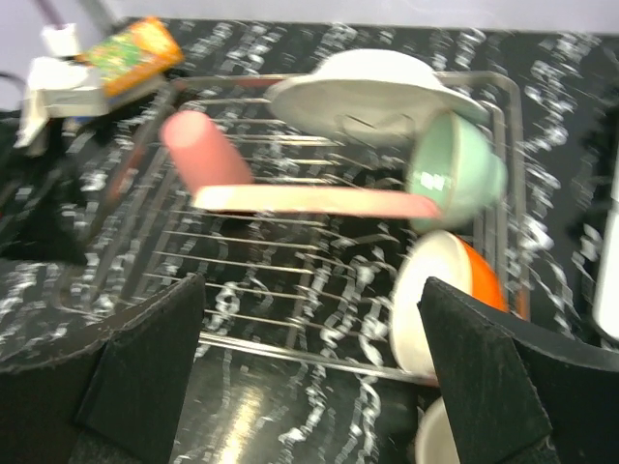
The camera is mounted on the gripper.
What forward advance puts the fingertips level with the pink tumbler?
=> 10.0 inches
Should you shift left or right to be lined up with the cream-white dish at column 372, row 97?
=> Right
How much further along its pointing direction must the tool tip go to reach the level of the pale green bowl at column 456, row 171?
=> 6.5 inches
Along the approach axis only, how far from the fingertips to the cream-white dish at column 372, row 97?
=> 10.8 inches
